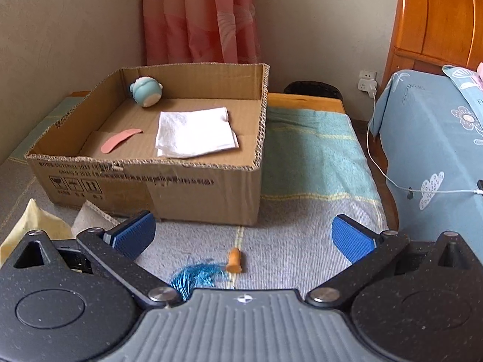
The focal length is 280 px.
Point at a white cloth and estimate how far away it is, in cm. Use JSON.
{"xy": [197, 133], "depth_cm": 34.2}
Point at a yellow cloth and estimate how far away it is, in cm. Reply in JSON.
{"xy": [35, 218], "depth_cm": 20.2}
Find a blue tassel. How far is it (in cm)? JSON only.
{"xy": [205, 273], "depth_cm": 22.4}
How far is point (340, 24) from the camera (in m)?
1.066
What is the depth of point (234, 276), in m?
0.224
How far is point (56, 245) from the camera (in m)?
0.073
